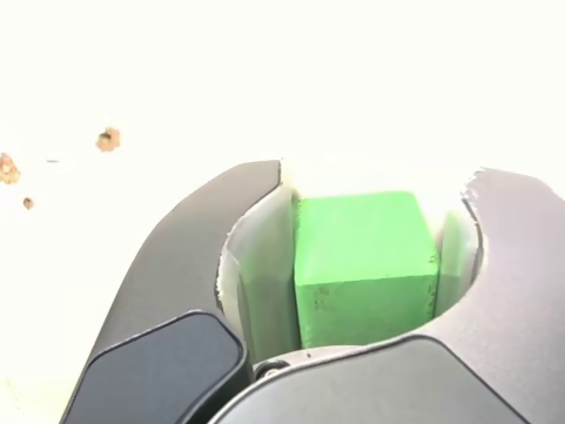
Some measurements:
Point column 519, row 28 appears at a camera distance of 127 millimeters.
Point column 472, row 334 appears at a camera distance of 61 millimeters.
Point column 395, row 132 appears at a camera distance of 144 millimeters.
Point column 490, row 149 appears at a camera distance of 145 millimeters.
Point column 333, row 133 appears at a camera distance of 145 millimeters.
